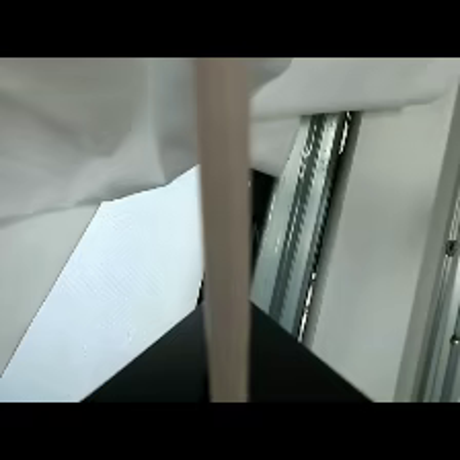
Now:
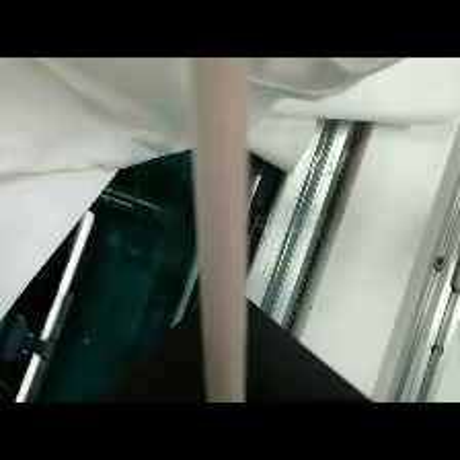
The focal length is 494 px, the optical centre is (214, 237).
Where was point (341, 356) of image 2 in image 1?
[358, 355]
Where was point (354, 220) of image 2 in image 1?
[354, 214]
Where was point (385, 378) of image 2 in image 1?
[407, 373]
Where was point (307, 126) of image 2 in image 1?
[289, 126]
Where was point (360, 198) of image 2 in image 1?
[358, 190]
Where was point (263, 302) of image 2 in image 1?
[270, 310]
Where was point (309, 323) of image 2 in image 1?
[320, 325]
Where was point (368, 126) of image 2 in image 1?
[357, 114]
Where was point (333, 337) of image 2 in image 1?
[347, 337]
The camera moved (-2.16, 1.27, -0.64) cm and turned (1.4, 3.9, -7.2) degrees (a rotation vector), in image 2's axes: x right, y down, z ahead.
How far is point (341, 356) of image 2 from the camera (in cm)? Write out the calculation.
In image 1: (358, 355)
Lens distortion: small
Without the rotation = (358, 355) rotated by (-1.4, -3.9, 7.2) degrees = (307, 381)
Shift in x = 307 − 341 = -34 px
Pixels from centre = 307 − 214 = 93 px
Depth = (focal length × move right − pixels from centre × move ahead) ÷ shift = (494 × (-2.16) − 93 × (-0.64)) ÷ (-34) = (-1067.04 − (-59.52)) ÷ (-34) = -1007.52 ÷ (-34) = 29.6 cm
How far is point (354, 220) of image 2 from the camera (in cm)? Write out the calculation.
In image 1: (354, 214)
Lens distortion: small
Without the rotation = (354, 214) rotated by (-1.4, -3.9, 7.2) degrees = (319, 242)
Shift in x = 319 − 354 = -35 px
Pixels from centre = 319 − 214 = 105 px
Depth = (focal length × move right − pixels from centre × move ahead) ÷ shift = (494 × (-2.16) − 105 × (-0.64)) ÷ (-35) = (-1067.04 − (-67.2)) ÷ (-35) = -999.84 ÷ (-35) = 28.6 cm
